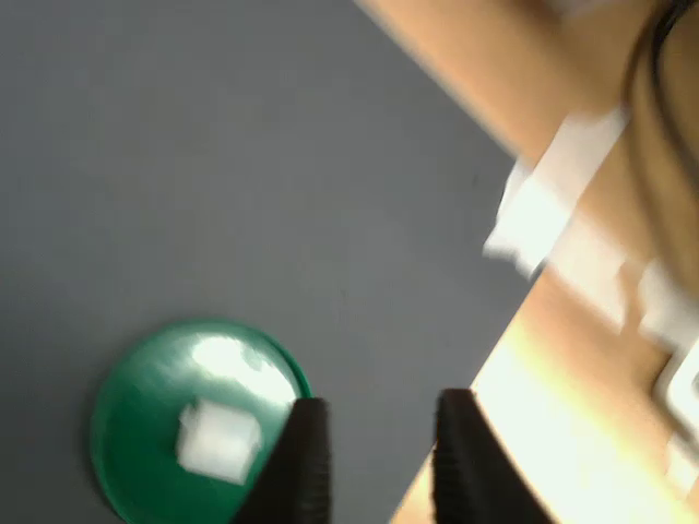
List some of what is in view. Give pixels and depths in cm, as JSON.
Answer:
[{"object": "lid", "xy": [135, 411], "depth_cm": 25.6}, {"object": "terminal", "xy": [218, 439], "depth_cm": 25.5}]

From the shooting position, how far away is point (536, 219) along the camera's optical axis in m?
0.315

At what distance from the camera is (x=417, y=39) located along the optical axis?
0.293m

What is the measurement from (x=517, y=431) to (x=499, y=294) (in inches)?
2.57

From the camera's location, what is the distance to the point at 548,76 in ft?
1.038

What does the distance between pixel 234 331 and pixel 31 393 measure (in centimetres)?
7.6

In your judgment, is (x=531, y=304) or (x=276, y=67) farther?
(x=531, y=304)

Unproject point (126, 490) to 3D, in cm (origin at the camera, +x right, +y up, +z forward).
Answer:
(-8.5, -8.7, 25.6)

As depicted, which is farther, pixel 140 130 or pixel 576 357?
pixel 576 357

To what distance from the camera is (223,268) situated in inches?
10.54

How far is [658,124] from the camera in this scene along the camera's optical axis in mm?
338

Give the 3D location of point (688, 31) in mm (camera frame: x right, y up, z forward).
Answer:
(172, 117, 340)

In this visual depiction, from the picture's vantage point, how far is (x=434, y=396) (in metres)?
0.299

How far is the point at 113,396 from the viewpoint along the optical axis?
25.4 centimetres

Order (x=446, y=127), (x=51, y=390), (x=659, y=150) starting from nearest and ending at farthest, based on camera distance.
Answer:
(x=51, y=390), (x=446, y=127), (x=659, y=150)

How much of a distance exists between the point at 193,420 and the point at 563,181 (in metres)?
0.201

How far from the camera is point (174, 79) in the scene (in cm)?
26.0

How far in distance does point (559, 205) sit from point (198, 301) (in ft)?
0.575
